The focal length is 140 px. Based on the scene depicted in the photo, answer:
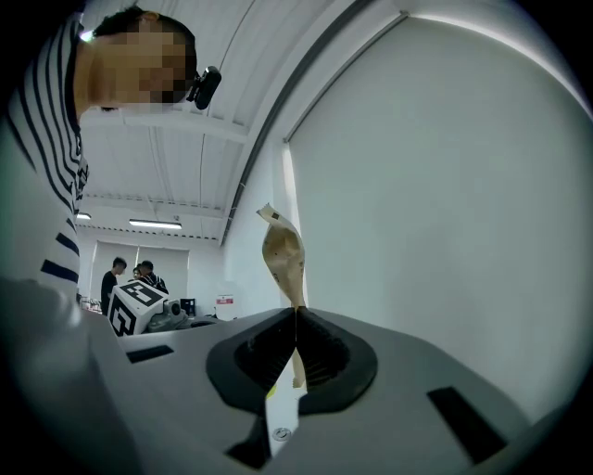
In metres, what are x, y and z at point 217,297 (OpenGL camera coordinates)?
(-0.867, -0.666, -1.333)

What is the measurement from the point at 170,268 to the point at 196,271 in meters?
0.80

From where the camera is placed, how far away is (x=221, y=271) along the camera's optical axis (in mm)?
3721

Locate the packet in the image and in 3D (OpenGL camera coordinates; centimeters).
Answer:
[283,252], at (-0.9, -1.1, -9.0)

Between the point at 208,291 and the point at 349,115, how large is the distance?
444.4 centimetres

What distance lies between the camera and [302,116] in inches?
39.88

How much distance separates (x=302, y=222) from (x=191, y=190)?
7.462 feet

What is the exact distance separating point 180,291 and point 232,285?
306.1 centimetres

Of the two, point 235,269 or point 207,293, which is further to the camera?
point 207,293

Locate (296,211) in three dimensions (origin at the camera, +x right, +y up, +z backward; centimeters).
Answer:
(-0.7, 17.2, -95.2)

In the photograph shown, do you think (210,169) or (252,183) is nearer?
(252,183)

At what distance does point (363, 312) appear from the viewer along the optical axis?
0.47 m

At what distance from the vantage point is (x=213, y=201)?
2431mm

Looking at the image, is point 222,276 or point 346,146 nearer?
point 346,146

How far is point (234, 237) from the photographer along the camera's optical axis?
2.20 meters

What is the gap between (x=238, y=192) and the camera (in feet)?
7.28

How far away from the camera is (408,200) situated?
1.269ft

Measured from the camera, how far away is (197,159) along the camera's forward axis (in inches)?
59.76
